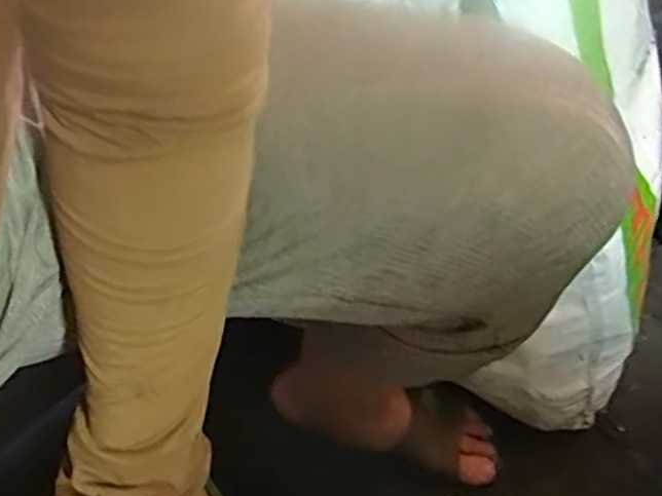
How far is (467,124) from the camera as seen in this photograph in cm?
30.4

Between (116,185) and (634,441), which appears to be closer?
(116,185)

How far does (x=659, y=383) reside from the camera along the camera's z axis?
79.0cm

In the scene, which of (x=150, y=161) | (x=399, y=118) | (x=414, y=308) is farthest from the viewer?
(x=414, y=308)

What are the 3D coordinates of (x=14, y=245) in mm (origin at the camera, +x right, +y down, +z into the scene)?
(-147, -1, 332)

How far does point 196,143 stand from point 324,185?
0.068 m

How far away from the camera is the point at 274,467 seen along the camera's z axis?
0.681m

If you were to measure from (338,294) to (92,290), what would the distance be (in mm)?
117

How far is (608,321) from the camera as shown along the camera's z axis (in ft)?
1.968

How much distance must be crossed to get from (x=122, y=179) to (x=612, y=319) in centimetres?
44.1

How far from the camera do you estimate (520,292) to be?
351 millimetres

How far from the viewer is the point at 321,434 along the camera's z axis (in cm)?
68.8

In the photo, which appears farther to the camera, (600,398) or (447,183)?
(600,398)

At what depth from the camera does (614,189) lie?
0.325 meters

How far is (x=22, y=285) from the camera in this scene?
33.9 centimetres

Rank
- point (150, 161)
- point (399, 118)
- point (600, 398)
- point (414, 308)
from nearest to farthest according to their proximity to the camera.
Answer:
point (150, 161) → point (399, 118) → point (414, 308) → point (600, 398)

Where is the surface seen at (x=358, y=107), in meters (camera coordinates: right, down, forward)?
(0.010, -0.058, 0.317)

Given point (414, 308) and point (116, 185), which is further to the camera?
point (414, 308)

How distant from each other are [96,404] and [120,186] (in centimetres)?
12.7

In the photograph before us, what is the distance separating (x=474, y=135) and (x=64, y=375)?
1.553 ft

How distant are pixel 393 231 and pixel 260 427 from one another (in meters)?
0.413

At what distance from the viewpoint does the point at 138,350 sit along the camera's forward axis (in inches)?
13.14

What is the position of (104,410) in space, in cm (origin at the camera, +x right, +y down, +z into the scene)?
(-11.3, 8.1, 35.5)
